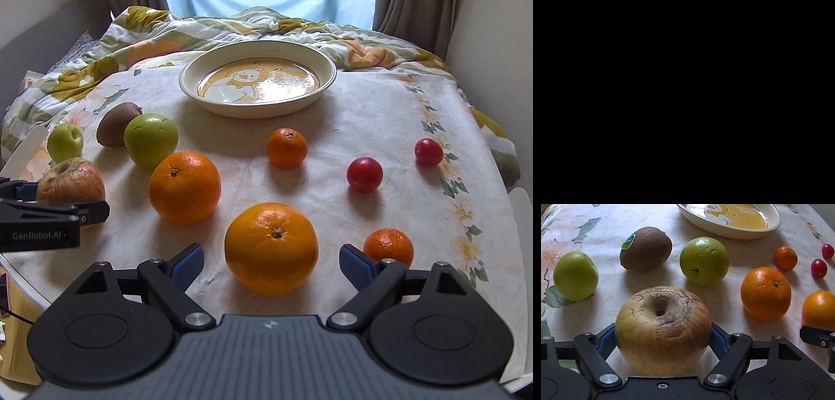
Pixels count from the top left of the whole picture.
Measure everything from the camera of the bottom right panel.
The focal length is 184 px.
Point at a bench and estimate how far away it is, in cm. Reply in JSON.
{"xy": [638, 216], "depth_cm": 29.3}
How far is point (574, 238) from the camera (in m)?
0.259
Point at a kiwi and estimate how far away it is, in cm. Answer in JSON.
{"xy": [646, 252], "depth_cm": 19.1}
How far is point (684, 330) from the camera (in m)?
0.104
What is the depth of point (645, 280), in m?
0.207
